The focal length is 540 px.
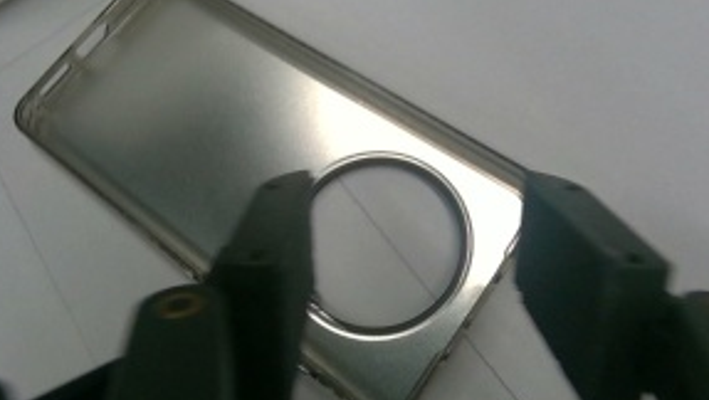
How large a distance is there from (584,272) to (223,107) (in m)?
0.138

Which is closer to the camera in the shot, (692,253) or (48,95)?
(692,253)

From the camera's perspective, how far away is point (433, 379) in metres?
0.148

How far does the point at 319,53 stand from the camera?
184 millimetres

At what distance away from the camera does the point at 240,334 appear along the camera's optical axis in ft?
0.250

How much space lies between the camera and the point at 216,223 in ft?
0.562

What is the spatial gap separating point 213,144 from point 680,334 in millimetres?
148

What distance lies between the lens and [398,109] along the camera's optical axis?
0.572 feet

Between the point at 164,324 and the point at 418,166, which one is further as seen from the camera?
the point at 418,166

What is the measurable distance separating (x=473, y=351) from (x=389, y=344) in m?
0.023

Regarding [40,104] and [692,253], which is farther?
[40,104]

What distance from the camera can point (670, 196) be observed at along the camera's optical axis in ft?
0.503

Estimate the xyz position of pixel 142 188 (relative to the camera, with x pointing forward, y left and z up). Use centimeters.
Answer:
(17.9, 7.0, 0.4)

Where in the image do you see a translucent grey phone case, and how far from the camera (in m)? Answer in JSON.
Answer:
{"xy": [191, 117], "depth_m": 0.185}

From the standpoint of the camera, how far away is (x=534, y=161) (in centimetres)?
16.2

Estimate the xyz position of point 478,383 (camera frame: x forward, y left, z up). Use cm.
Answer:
(14.6, -3.4, -5.0)

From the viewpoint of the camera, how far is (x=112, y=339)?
0.543ft

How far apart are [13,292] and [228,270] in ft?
0.453
